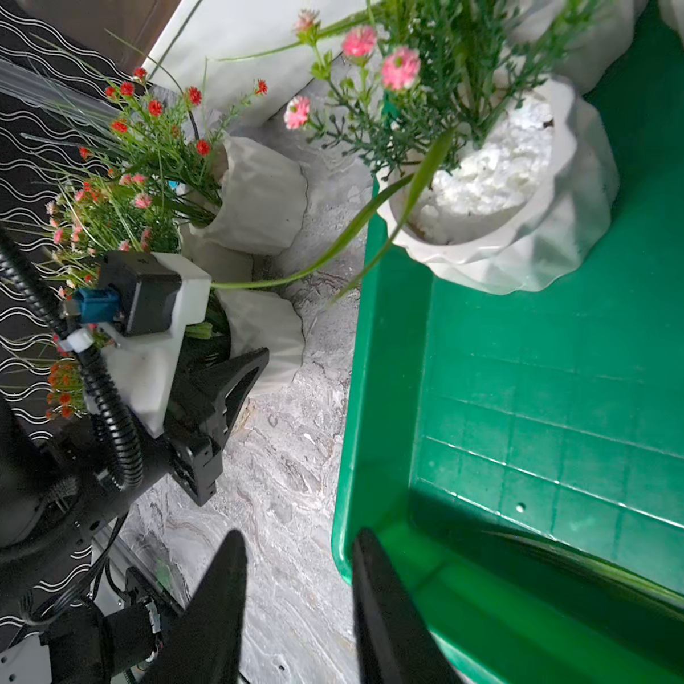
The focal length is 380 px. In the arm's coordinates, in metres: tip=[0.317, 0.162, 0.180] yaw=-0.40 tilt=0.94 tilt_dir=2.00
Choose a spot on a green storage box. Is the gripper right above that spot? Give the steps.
Green storage box: pixel (631, 411)
Where the gripper would land: (522, 462)
Offset right in the image ~ 0.049 m
Offset up in the image ~ 0.028 m
Image right, in the arm's axes = (cos(yaw), sin(yaw)) = (cos(-0.40), sin(-0.40)) = (0.921, -0.389)
Image up, in the arm's axes = (-sin(yaw), cos(yaw)) = (0.389, 0.921)
Move = offset right * image right + offset up * image up = 0.049 * (0.921, -0.389) + 0.028 * (0.389, 0.921) = (0.056, 0.007) m
Target = tip + move = (0.317, 0.162) + (0.056, 0.007) = (0.373, 0.169) m
Length of the move = sqrt(0.056**2 + 0.007**2) = 0.056 m
Lined up (within 0.02 m)? 0.056 >= 0.02, so no
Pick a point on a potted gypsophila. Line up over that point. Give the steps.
Potted gypsophila: pixel (479, 138)
Where the gripper would land: (522, 462)
Offset right in the image ~ 0.012 m (measured parallel to the ground, though from here the point appears left of the landing spot)
Offset up in the image ~ 0.139 m
Image right, in the arm's axes = (cos(yaw), sin(yaw)) = (cos(-0.40), sin(-0.40)) = (0.921, -0.389)
Image up, in the arm's axes = (-sin(yaw), cos(yaw)) = (0.389, 0.921)
Move = offset right * image right + offset up * image up = 0.012 * (0.921, -0.389) + 0.139 * (0.389, 0.921) = (0.065, 0.123) m
Target = tip + move = (0.317, 0.162) + (0.065, 0.123) = (0.382, 0.285) m
Length of the move = sqrt(0.065**2 + 0.123**2) = 0.139 m
Already lined up (within 0.02 m)? 0.139 >= 0.02, so no
